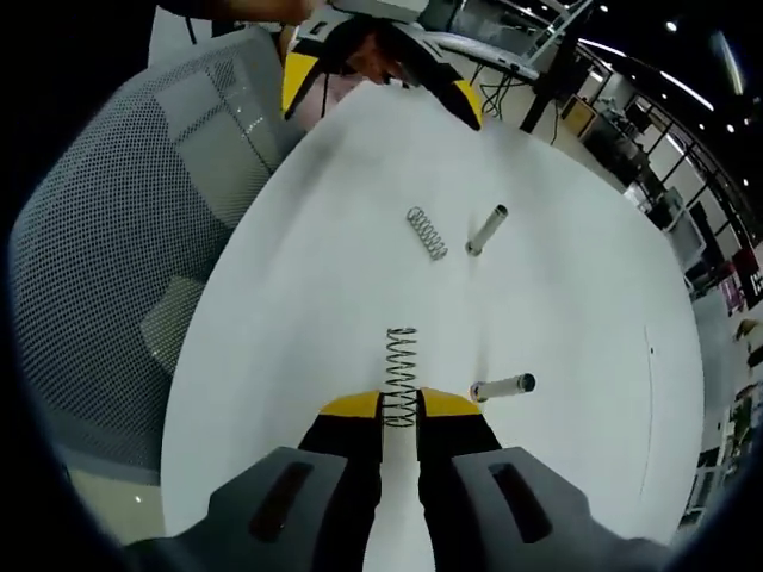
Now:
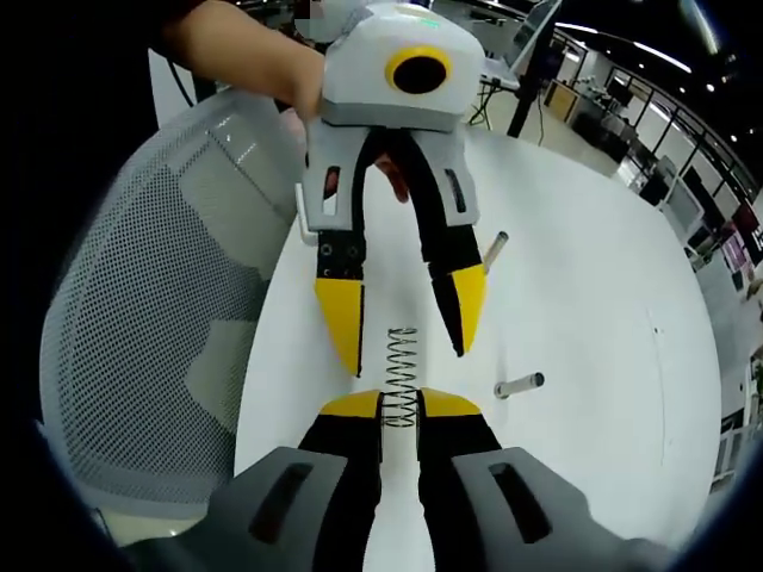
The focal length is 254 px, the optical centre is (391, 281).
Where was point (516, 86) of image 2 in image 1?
[534, 76]
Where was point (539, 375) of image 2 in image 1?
[529, 378]
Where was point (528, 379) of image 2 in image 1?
[515, 381]
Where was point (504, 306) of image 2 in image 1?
[495, 295]
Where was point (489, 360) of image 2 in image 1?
[469, 354]
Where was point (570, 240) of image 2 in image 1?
[572, 240]
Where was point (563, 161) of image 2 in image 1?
[573, 165]
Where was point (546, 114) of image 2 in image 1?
[561, 125]
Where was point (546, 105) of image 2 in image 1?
[562, 118]
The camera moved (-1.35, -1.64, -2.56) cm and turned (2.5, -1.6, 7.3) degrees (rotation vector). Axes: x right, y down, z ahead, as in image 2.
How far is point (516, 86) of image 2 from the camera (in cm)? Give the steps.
Match in image 1: (534, 76)
Lens distortion: too large to triangulate
Depth ≈ 31.6 cm
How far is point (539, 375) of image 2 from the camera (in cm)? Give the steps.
Match in image 1: (529, 378)
Lens distortion: too large to triangulate
Depth ≈ 15.0 cm
